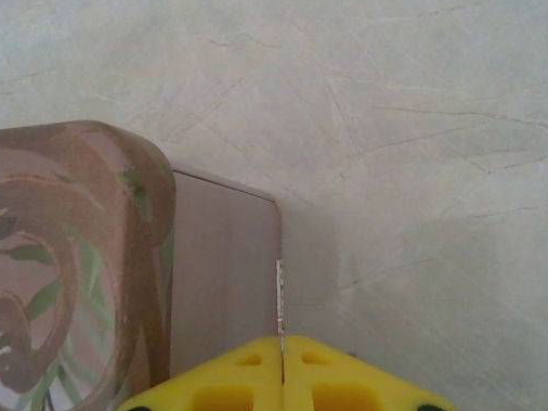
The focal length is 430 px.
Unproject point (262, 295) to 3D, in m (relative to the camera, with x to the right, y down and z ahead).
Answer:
(-0.003, 0.027, 0.130)

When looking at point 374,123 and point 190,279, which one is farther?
point 374,123

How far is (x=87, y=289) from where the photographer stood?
7.3 centimetres

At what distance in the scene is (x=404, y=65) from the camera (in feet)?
0.474

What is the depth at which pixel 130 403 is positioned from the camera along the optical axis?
6.6 cm

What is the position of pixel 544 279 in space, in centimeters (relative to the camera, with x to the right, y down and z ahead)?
(7.9, 2.2, 12.4)

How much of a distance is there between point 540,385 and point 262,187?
4.21 inches

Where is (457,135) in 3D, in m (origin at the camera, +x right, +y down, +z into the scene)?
(0.059, -0.023, 0.136)

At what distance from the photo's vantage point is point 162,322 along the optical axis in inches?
3.09

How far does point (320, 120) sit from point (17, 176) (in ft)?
0.330

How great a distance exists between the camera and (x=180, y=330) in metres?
0.086

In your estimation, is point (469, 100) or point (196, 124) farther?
point (196, 124)

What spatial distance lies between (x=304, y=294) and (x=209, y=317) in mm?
58

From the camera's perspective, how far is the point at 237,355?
8.2 cm

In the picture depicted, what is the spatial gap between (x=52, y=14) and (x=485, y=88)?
20.1cm

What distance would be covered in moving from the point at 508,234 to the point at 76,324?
12.0 centimetres

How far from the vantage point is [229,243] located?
111 mm

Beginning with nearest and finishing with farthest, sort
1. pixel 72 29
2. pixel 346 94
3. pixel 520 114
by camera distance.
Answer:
pixel 520 114, pixel 346 94, pixel 72 29

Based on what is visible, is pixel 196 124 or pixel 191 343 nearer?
pixel 191 343

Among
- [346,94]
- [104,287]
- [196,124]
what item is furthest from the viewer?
[196,124]

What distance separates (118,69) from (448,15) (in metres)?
0.138

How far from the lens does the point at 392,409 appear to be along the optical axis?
2.48 inches

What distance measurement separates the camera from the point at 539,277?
12.5 centimetres
